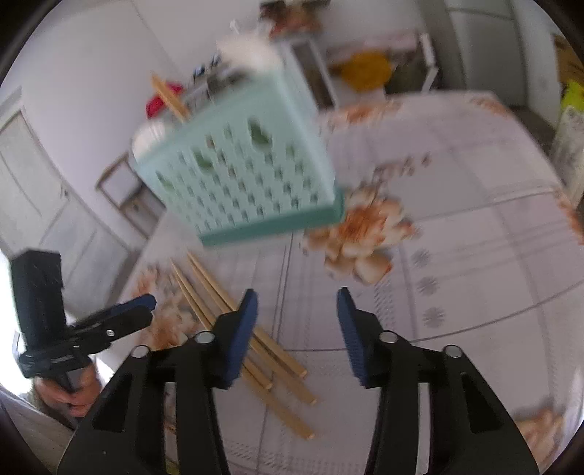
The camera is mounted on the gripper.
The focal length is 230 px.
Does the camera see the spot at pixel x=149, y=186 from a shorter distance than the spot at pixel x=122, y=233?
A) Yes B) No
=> A
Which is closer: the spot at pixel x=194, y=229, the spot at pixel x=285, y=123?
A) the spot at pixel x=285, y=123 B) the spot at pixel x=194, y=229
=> A
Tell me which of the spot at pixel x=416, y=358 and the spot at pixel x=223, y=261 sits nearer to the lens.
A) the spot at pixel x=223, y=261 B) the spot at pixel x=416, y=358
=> B
